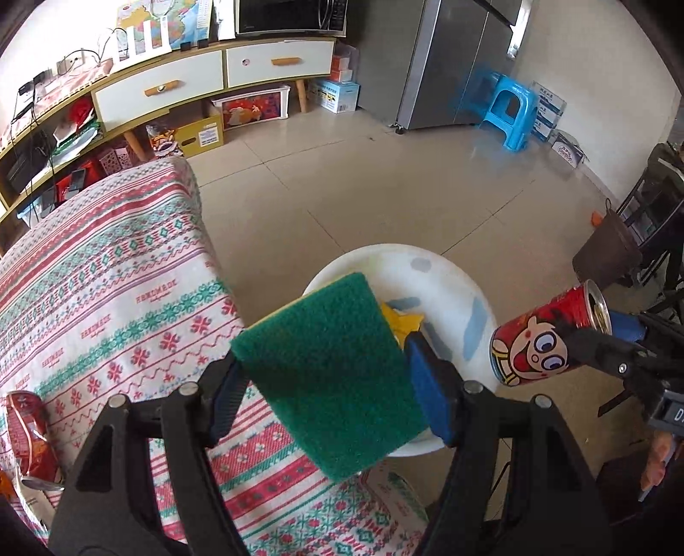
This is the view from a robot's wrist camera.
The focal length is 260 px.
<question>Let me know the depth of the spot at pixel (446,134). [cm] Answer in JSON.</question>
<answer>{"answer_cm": 117.4}</answer>
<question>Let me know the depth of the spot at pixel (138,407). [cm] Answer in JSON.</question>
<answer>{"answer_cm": 6.1}</answer>
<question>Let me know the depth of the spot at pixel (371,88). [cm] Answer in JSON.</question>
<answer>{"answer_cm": 102.9}</answer>
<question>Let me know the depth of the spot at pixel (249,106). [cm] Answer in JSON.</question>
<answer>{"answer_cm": 91.4}</answer>
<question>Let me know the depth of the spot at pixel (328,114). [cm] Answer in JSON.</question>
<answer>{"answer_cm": 111.1}</answer>
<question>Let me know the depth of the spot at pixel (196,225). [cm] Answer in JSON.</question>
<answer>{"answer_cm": 24.1}</answer>
